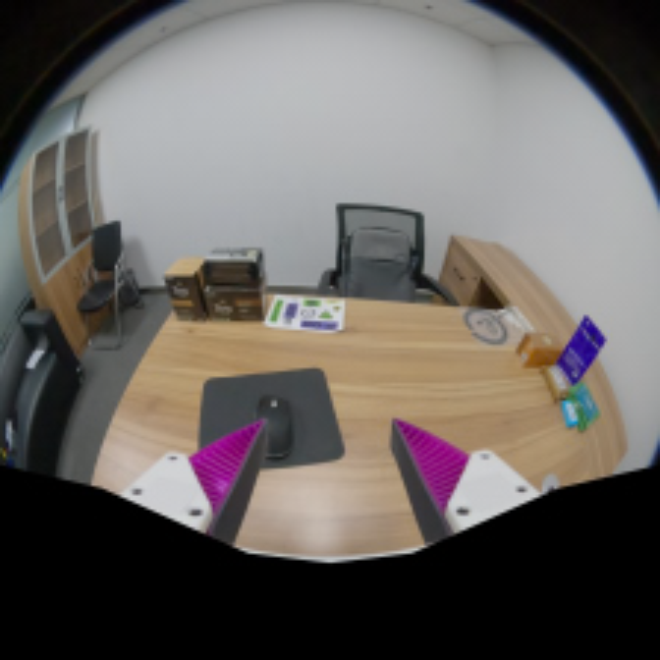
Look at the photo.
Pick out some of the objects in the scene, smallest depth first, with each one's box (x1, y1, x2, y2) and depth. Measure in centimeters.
1. black computer mouse: [256, 395, 295, 460], 43.0 cm
2. dark gray mouse pad: [197, 368, 345, 468], 45.3 cm
3. orange box: [516, 333, 563, 368], 52.2 cm
4. brown cardboard box: [165, 256, 206, 321], 54.2 cm
5. brown cardboard box: [203, 277, 265, 321], 59.4 cm
6. white sticker sheet: [265, 295, 345, 333], 68.8 cm
7. black chair: [318, 203, 457, 306], 108.9 cm
8. wooden side cabinet: [439, 236, 507, 309], 120.1 cm

